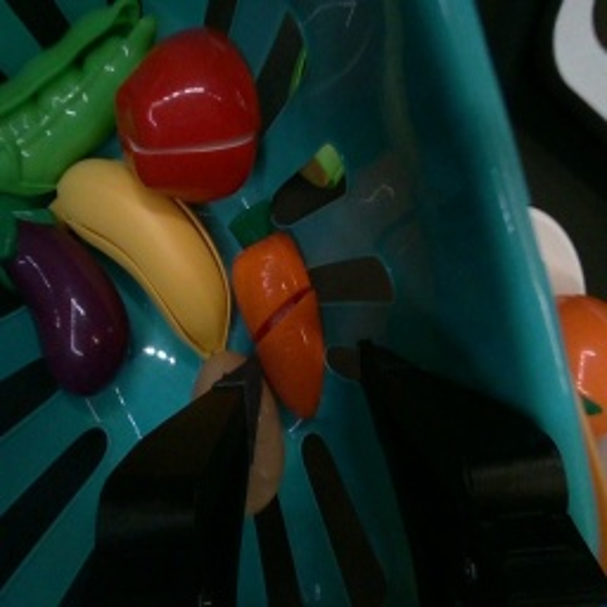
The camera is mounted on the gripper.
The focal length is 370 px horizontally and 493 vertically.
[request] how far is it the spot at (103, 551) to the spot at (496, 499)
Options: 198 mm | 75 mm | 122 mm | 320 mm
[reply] 75 mm
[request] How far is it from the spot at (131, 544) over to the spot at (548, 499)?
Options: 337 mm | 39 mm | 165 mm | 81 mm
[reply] 81 mm
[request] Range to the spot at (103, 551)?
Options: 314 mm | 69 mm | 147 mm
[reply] 69 mm
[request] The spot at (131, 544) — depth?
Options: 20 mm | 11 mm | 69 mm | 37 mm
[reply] 69 mm
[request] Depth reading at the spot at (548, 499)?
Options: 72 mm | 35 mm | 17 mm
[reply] 72 mm
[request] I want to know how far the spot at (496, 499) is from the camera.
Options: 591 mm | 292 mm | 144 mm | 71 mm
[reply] 71 mm
